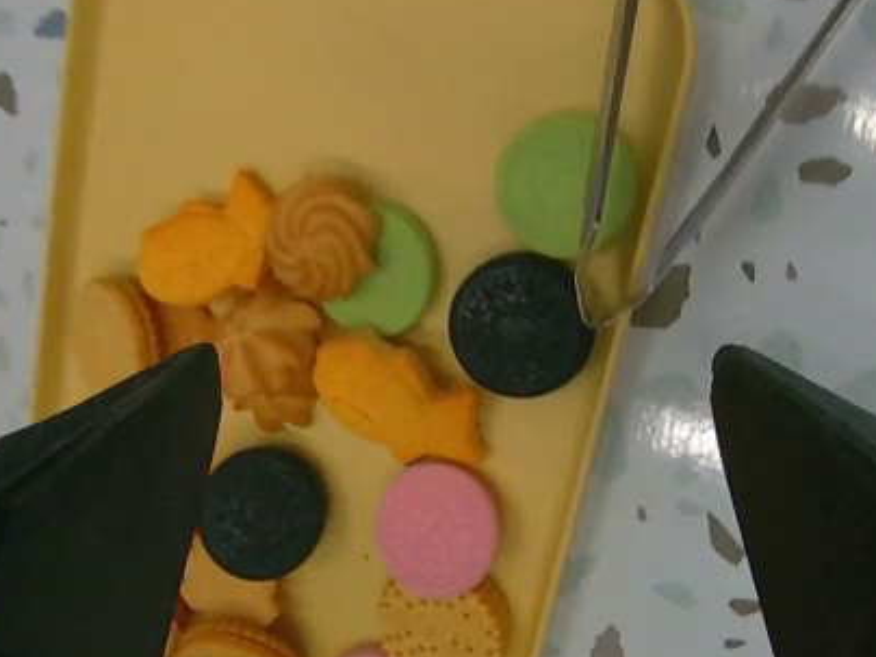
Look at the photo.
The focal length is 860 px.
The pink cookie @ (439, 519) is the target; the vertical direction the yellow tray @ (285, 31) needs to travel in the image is down.
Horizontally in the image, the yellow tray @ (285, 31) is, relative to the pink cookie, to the left.
